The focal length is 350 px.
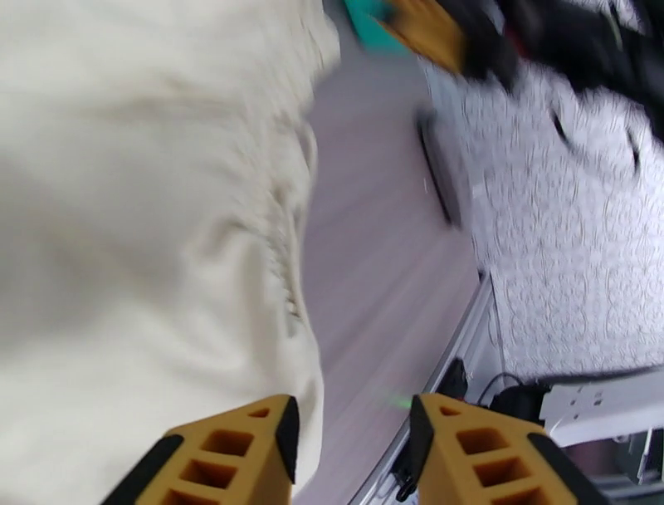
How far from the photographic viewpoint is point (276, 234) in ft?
0.793

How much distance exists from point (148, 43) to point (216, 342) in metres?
0.193

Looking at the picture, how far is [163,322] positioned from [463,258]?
18.08 inches

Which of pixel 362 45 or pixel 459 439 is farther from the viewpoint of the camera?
pixel 362 45

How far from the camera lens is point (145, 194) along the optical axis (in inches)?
6.53

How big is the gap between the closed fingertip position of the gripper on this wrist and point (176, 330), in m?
0.126

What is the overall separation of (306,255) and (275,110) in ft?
0.373

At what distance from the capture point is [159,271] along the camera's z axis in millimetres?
170

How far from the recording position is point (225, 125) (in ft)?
0.697

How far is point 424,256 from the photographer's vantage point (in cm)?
41.6

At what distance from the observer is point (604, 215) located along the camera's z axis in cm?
46.0

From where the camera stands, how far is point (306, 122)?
0.278 metres

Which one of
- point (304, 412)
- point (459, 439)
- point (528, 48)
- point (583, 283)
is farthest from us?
point (583, 283)

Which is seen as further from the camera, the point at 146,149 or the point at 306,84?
the point at 306,84

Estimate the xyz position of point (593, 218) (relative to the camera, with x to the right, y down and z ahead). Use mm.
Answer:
(426, -48, 474)

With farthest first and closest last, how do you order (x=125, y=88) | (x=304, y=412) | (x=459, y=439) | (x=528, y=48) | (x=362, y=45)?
(x=362, y=45) > (x=304, y=412) > (x=125, y=88) > (x=528, y=48) > (x=459, y=439)

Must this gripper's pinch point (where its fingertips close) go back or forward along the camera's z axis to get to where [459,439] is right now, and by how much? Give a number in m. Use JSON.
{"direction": "back", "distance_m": 0.024}

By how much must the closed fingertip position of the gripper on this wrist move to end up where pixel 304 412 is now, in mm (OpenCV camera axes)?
(-32, 76, 149)

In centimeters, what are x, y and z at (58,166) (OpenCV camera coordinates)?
(-14.2, -4.0, 12.4)

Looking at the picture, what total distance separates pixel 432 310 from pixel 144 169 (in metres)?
0.358

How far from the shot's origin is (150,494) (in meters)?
0.041

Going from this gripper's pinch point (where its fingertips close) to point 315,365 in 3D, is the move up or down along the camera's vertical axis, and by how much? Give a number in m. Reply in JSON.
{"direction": "down", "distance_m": 0.042}

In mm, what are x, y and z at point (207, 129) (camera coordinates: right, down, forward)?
(-86, -74, 201)

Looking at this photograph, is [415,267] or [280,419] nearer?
[280,419]

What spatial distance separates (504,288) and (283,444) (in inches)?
25.13

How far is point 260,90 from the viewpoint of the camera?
239 mm

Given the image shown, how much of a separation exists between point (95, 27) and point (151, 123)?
0.266ft
